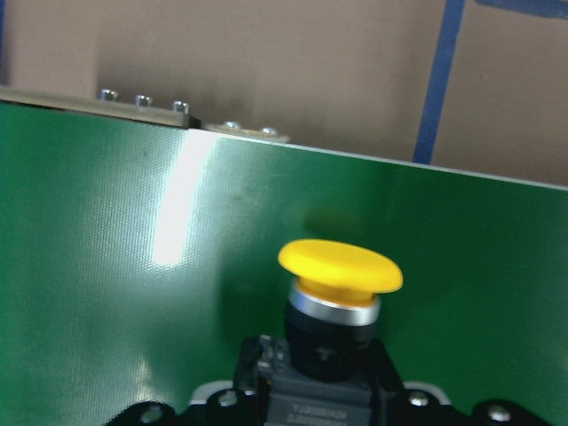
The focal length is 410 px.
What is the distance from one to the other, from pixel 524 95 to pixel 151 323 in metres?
0.220

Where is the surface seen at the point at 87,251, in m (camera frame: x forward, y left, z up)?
(0.163, 0.079, -0.015)

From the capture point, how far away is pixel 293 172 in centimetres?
16.0

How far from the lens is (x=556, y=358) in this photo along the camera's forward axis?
6.69 inches

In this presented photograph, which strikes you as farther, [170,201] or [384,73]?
[384,73]

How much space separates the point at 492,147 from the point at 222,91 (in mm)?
150

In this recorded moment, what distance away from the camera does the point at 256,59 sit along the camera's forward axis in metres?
0.219

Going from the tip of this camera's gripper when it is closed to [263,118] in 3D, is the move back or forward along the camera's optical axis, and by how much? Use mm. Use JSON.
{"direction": "forward", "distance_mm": 63}

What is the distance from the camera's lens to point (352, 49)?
21.9cm

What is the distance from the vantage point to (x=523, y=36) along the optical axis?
21.8cm

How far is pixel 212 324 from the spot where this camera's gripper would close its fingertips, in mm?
45

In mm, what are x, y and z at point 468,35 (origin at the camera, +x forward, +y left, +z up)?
(218, -96, 95)

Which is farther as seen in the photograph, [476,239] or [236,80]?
[236,80]

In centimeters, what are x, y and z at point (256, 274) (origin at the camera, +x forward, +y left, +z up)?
(16.5, 1.2, -2.4)

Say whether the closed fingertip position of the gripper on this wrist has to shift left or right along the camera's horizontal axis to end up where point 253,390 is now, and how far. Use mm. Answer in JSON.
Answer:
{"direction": "left", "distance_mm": 22}

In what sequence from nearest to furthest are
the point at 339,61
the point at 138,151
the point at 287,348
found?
the point at 287,348
the point at 138,151
the point at 339,61

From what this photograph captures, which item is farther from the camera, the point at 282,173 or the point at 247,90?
the point at 247,90

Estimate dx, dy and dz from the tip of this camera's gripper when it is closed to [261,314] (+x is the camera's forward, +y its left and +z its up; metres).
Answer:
(0.007, 0.023, 0.017)

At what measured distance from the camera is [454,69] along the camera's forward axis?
0.220m

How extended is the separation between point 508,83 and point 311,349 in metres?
0.184

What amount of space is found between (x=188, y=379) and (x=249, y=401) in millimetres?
66

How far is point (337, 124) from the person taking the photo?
224 mm

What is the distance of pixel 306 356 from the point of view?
12.7 cm

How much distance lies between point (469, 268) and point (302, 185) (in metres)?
0.075

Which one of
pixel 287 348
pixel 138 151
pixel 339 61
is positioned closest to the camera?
pixel 287 348

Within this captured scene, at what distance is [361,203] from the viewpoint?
0.530 ft

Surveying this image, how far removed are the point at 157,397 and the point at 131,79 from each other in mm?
159
